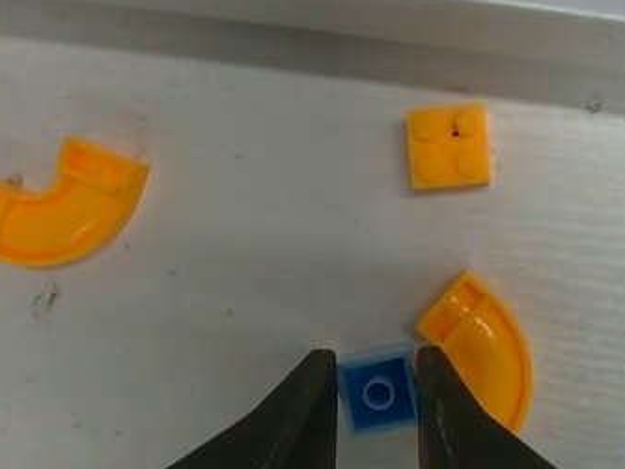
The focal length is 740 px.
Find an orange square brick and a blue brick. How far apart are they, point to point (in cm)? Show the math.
Orange square brick: pixel (446, 137), depth ≈ 14.6 cm
Blue brick: pixel (375, 383), depth ≈ 15.2 cm
Difference across the image ≈ 5.2 cm
Depth difference = 15.2 - 14.6 = 0.6 cm
Total distance = √(difference across the image² + depth difference²) = √(5.2² + 0.6²) = 5.2 cm
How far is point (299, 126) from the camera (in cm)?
15.8
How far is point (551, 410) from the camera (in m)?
0.16
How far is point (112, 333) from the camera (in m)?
0.17
